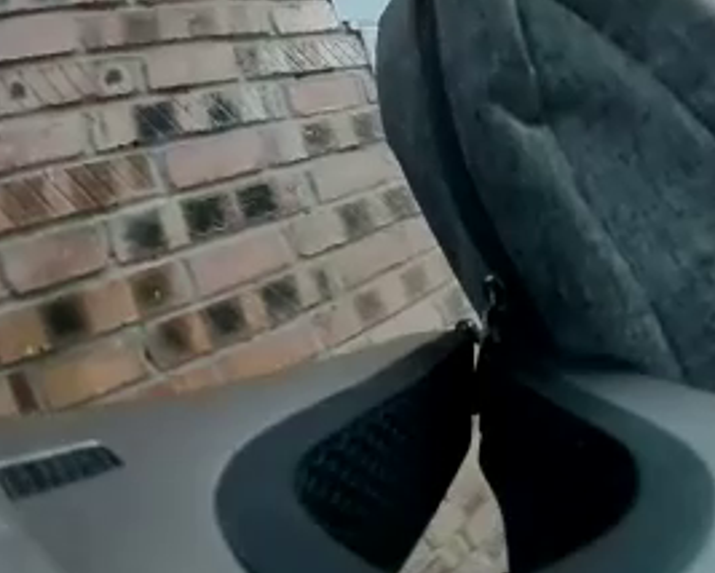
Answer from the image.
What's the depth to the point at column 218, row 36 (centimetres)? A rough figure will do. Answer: Around 47 cm.
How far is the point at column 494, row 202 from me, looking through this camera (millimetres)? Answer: About 94 mm from the camera.
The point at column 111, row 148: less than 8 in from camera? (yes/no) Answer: No.
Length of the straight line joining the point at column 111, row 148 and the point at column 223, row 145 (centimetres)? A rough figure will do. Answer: About 13 cm, straight-line.
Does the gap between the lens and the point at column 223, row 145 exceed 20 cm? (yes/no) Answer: Yes.
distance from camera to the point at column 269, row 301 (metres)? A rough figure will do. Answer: Estimated at 0.52 m.
